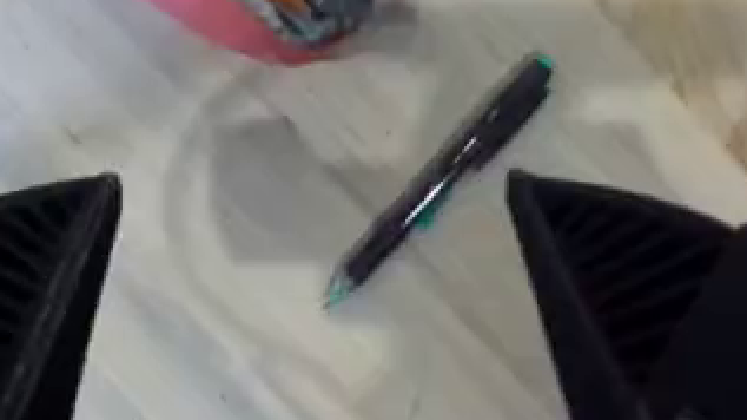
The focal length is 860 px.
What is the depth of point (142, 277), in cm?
40.1
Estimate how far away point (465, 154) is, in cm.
37.4
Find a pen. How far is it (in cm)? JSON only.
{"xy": [493, 123], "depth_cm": 37.0}
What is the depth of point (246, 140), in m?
0.39
